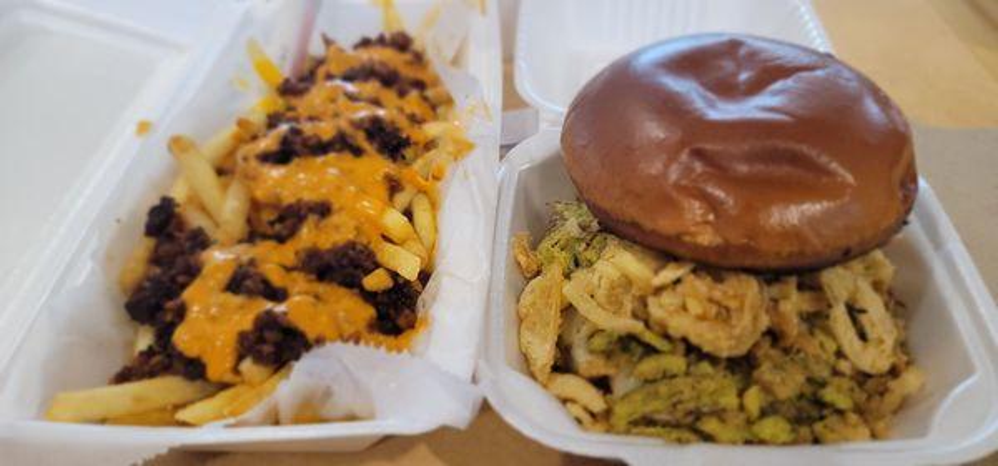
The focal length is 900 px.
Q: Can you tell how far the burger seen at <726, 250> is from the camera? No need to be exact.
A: Approximately 259 millimetres
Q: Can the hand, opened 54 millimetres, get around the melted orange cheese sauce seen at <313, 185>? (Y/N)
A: N
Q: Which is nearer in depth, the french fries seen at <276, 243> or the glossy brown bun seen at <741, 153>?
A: The glossy brown bun
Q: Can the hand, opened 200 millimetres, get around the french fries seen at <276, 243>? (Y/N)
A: Y
